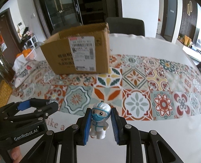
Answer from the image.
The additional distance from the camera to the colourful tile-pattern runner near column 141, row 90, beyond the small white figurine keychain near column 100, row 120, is 14.6 cm.
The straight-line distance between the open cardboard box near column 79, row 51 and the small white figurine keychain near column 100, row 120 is 21.0 cm.
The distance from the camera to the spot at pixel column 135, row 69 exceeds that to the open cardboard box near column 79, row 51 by 6.6 cm.
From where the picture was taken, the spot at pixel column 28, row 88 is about 32.9 cm away.
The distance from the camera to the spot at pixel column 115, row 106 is 22.7 cm.
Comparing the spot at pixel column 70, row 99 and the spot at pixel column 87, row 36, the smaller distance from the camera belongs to the spot at pixel column 87, row 36.
